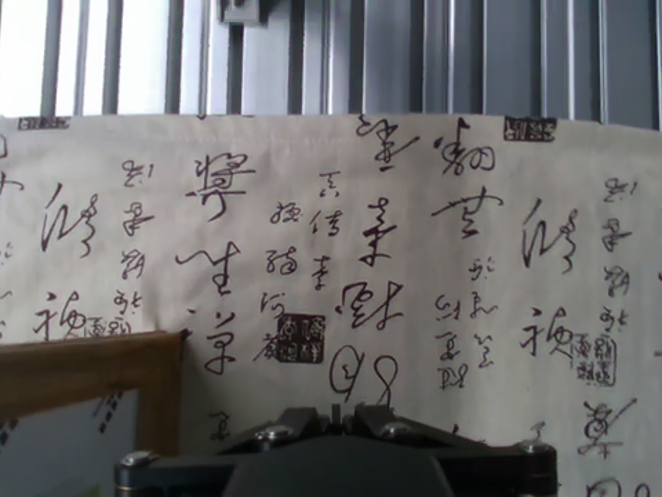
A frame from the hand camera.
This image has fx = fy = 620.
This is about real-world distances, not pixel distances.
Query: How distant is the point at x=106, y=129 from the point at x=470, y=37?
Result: About 245 mm.
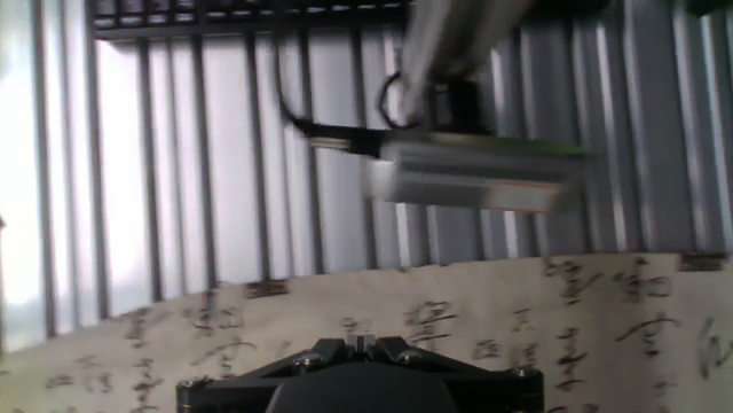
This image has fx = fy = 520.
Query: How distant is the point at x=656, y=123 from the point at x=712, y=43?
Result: About 75 mm.
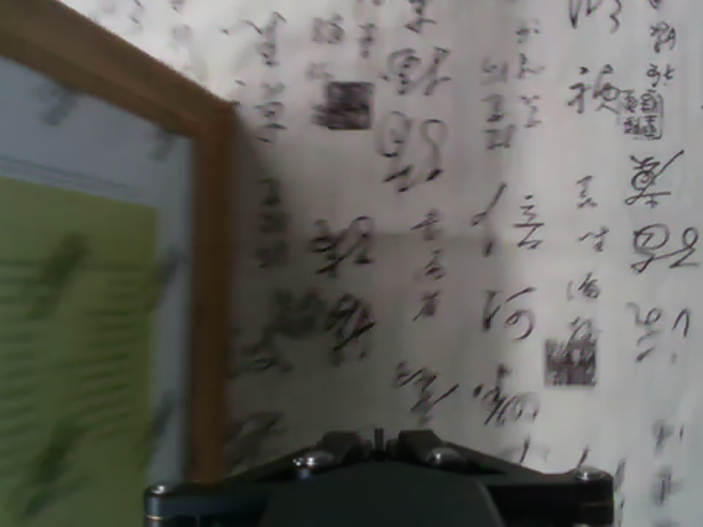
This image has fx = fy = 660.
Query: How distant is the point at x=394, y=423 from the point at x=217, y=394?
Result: About 109 mm.
